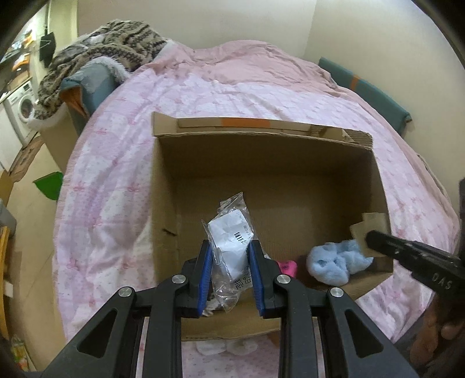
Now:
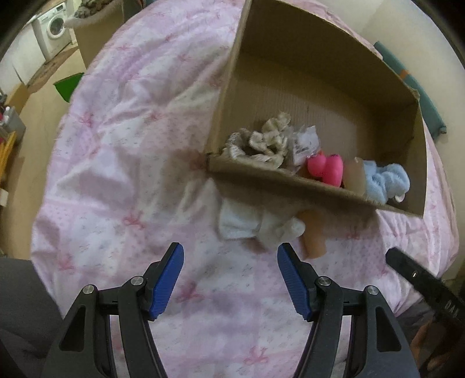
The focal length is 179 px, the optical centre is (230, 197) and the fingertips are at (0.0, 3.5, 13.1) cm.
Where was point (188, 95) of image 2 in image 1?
[146, 236]
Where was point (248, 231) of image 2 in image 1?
[219, 349]
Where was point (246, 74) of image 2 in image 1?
[186, 207]
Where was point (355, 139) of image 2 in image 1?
[311, 222]
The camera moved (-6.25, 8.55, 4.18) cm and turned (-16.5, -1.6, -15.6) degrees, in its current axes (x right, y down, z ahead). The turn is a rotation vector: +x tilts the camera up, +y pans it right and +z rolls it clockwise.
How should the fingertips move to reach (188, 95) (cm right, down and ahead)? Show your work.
In image 1: (146, 236)
Lens distortion: too large to triangulate
Depth by eye: about 19.9 cm
Right of the camera: about -5.5 cm
Down from the camera: about -13.1 cm
Offset = (right, down, depth) - fingertips = (-5.5, -13.1, 19.9) - (0.0, 3.5, 13.1) = (-5.5, -16.6, 6.8) cm
Is that point where the fingertips would close? no
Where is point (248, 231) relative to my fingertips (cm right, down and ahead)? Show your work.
In image 1: (219, 349)
Lens distortion: too large to triangulate
Depth by eye: about 15.0 cm
Right of the camera = (x - centre x) * depth / focal length = (248 - 230) * 15.0 / 179 = 1.5 cm
Down from the camera = (y - centre y) * depth / focal length = (231 - 197) * 15.0 / 179 = 2.8 cm
Offset = (right, down, depth) - fingertips = (1.5, 2.8, 15.0) - (0.0, 3.5, 13.1) = (1.5, -0.7, 1.9) cm
Is that point where the fingertips would close? no
